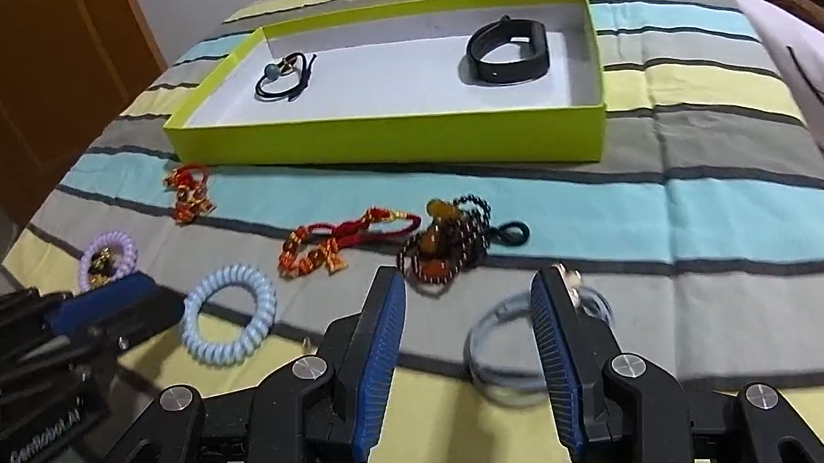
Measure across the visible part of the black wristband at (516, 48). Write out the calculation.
Physical size ≈ 5.3 cm
Opposite edges: (466, 57), (546, 43)
Size in pixels = √((546 − 466)² + (57 − 43)²) = 81 px
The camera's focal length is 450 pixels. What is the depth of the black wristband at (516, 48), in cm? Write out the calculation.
Distance from the camera = focal length × physical size ÷ size in pixels = 450 × 5.3 ÷ 81 = 29.4 cm
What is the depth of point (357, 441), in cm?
6.5
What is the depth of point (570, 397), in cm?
7.3
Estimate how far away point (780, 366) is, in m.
0.124
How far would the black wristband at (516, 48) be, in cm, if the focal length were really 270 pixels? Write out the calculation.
Distance from the camera = focal length × physical size ÷ size in pixels = 270 × 5.3 ÷ 81 = 17.7 cm
